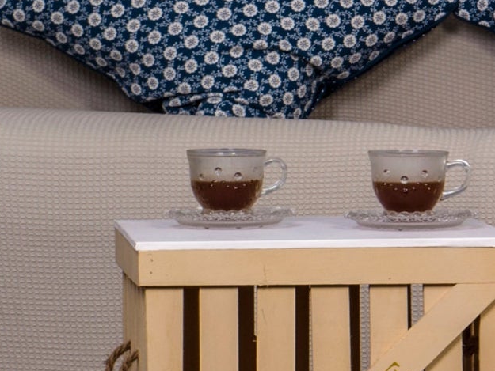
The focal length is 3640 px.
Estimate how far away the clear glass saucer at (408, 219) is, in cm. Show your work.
Edges: (349, 219), (470, 217)
Actual size ≈ 11.9 cm
Size in pixels = √((470 − 349)² + (219 − 217)²) = 121 px
Distance from the camera = focal length × actual size / size in pixels = 3640 × 11.9 / 121 = 358.0 cm
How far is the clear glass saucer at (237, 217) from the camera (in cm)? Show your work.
Edges: (173, 218), (291, 215)
Actual size ≈ 11.8 cm
Size in pixels = √((291 − 173)² + (218 − 215)²) = 118 px
Distance from the camera = focal length × actual size / size in pixels = 3640 × 11.8 / 118 = 364.0 cm
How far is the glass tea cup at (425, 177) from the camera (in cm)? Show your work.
Edges: (371, 178), (469, 179)
Actual size ≈ 9.7 cm
Size in pixels = √((469 − 371)² + (179 − 178)²) = 98 px
Distance from the camera = focal length × actual size / size in pixels = 3640 × 9.7 / 98 = 360.3 cm
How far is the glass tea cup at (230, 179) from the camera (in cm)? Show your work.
Edges: (190, 179), (285, 179)
Actual size ≈ 9.5 cm
Size in pixels = 285 − 190 = 95 px
Distance from the camera = focal length × actual size / size in pixels = 3640 × 9.5 / 95 = 364.0 cm
